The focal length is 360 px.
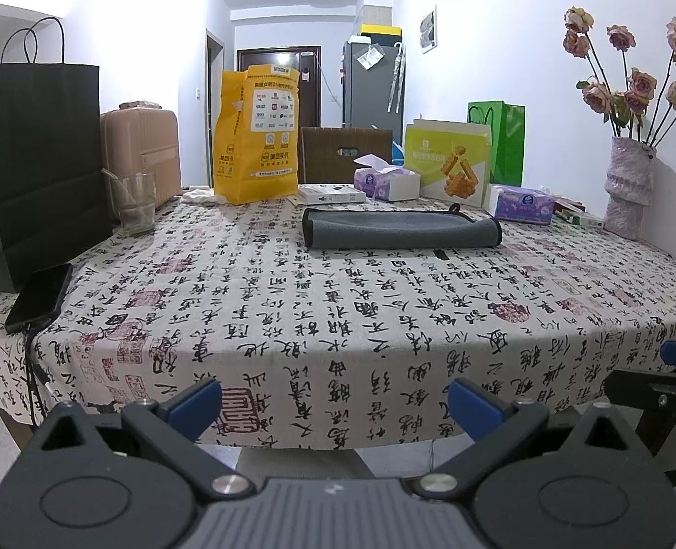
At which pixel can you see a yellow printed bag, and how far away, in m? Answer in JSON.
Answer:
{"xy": [255, 132], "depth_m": 0.679}

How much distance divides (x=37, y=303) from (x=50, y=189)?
0.195m

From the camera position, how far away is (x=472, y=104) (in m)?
0.840

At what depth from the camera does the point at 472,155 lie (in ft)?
2.400

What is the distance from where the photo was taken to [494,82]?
141.4 centimetres

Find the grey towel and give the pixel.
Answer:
(401,228)

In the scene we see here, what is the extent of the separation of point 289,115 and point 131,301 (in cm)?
55.1

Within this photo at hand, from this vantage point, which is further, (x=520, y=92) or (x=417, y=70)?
(x=417, y=70)

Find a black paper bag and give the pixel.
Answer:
(33,167)

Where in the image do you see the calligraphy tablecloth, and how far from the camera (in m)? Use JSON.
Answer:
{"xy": [338, 319], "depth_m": 0.305}

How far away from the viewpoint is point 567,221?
70.7cm

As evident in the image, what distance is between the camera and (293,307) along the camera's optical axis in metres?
0.323

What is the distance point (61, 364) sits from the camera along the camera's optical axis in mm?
246

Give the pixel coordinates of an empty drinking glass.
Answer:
(133, 203)

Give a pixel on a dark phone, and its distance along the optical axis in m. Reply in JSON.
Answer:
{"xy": [40, 296], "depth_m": 0.310}

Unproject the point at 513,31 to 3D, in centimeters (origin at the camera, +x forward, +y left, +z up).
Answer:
(114.6, -75.8, 107.2)

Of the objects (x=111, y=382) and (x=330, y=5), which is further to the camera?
(x=330, y=5)

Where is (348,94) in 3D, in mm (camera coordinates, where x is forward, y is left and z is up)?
(3056, -104, 1693)

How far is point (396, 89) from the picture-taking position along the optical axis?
3024 mm

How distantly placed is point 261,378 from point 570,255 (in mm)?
502

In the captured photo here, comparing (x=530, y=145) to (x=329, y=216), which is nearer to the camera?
(x=329, y=216)

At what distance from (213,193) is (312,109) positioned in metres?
4.299

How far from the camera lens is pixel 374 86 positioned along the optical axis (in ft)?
9.885
